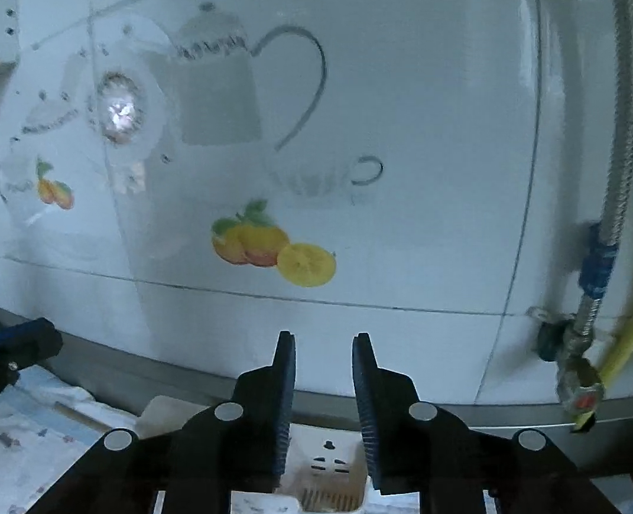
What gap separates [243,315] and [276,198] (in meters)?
0.115

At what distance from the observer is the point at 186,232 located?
28.3 cm

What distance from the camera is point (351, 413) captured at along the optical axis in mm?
318

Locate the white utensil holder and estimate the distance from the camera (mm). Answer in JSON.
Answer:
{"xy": [328, 495], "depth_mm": 246}

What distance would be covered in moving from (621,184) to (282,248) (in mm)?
235

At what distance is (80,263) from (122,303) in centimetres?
6.7

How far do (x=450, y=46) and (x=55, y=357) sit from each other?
1.989ft

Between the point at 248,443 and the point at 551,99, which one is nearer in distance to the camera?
the point at 248,443

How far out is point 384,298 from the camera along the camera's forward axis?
0.270 meters

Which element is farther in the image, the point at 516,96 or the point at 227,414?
the point at 516,96

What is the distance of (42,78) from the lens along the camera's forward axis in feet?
0.795

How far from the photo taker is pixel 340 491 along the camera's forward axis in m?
0.249

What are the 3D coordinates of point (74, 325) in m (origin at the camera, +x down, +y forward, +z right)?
(0.092, 0.401, -0.322)

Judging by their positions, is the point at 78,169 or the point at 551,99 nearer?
the point at 551,99

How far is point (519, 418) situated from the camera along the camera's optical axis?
28.0 centimetres

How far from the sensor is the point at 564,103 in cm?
17.4

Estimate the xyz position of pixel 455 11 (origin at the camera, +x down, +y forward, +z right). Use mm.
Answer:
(-145, 167, 82)

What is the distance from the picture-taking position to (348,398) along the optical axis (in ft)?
1.082
